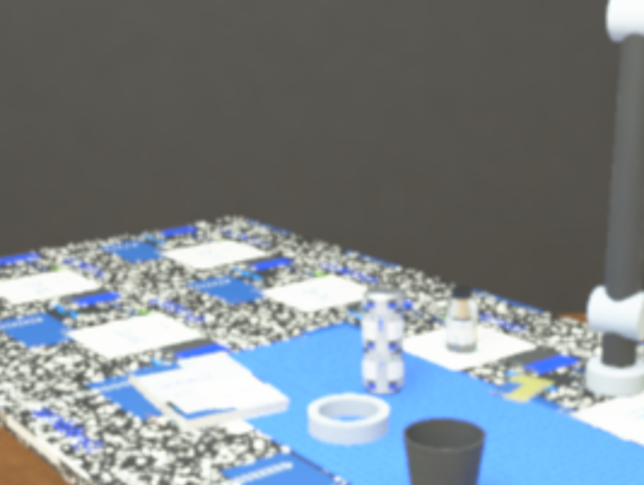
(1) depth of pixel [609, 394]
Solution: 1.45 m
(2) Taking depth into account, what's the distance between pixel [473, 452] and the bottle @ [461, 322]?
Solution: 0.52 m
(3) Which of the can @ [384, 339] and pixel [18, 269] is the camera farther from?
Solution: pixel [18, 269]
(4) How much further away from here is the bottle @ [461, 322] than pixel [261, 447]?
Solution: 0.29 m
(5) Tell me how far into the scene pixel [616, 307] sits, measured from the camera.
Solution: 1.44 m
